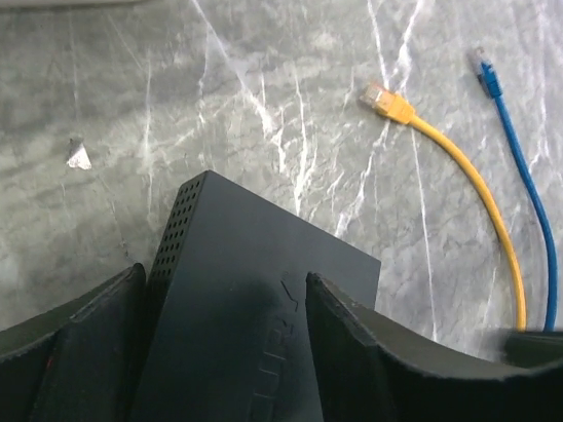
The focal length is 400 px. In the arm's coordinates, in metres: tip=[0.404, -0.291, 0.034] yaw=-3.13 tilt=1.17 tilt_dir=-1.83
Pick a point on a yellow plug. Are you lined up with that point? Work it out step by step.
Yellow plug: pixel (380, 100)
Going straight down, the gripper lands at: (223, 279)
Error right in the picture ≈ 0.113 m
Error up in the picture ≈ 0.116 m
Picture right, in the arm's axes = (cos(yaw), sin(yaw)) = (cos(-3.13), sin(-3.13)) = (-1.000, -0.012)
Picture up, in the arm's axes = (-sin(yaw), cos(yaw)) = (0.012, -1.000)
Move = error right * picture right + error up * picture up = 0.113 * (-1.000, -0.012) + 0.116 * (0.012, -1.000) = (-0.112, -0.117) m
Target = tip + move = (0.404, -0.291) + (-0.112, -0.117) = (0.292, -0.408) m
Distance to move = sqrt((-0.112)^2 + (-0.117)^2) = 0.162 m
Lined up (within 0.02 m)? 0.162 >= 0.02, so no
